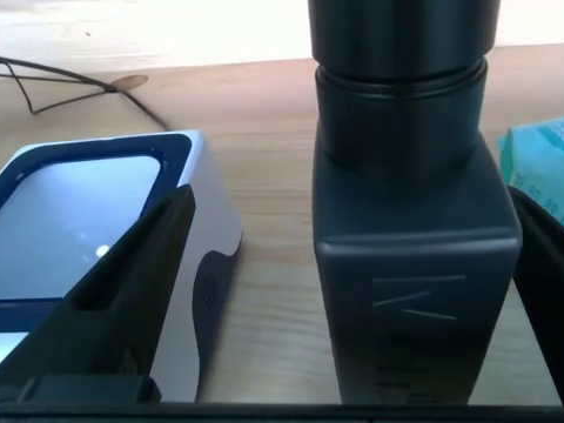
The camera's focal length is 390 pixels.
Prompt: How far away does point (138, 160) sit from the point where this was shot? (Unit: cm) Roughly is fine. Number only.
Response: 16

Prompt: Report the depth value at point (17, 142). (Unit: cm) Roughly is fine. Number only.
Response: 37

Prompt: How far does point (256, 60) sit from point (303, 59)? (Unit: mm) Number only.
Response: 51

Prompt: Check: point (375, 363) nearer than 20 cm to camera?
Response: Yes.

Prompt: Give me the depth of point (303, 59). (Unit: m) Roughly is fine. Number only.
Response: 0.39

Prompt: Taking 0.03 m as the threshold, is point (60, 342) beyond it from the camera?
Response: Yes.

